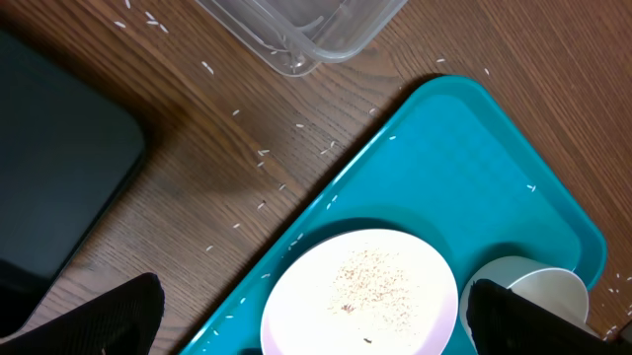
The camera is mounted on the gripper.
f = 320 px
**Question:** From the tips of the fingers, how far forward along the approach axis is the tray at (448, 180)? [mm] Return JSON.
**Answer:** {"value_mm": 195}

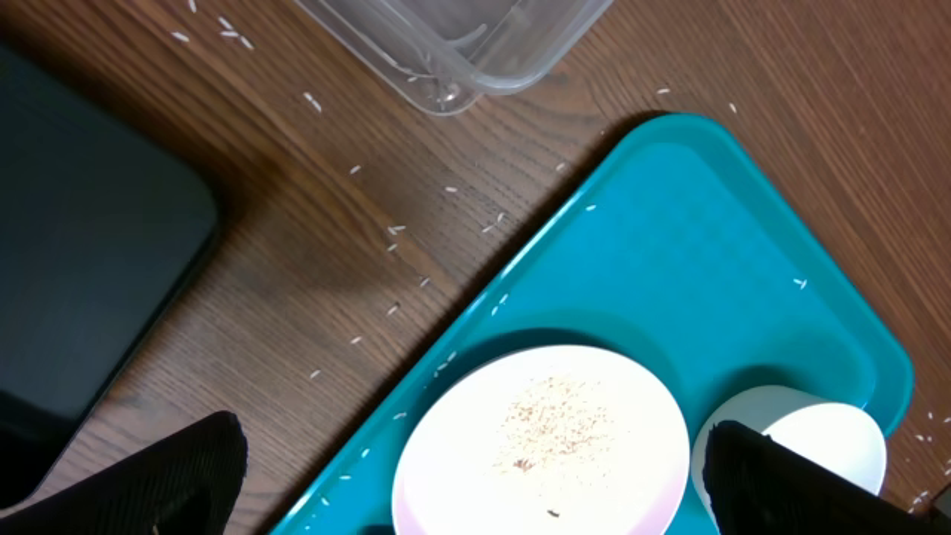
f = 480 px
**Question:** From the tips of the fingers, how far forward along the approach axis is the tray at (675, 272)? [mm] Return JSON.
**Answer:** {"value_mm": 195}

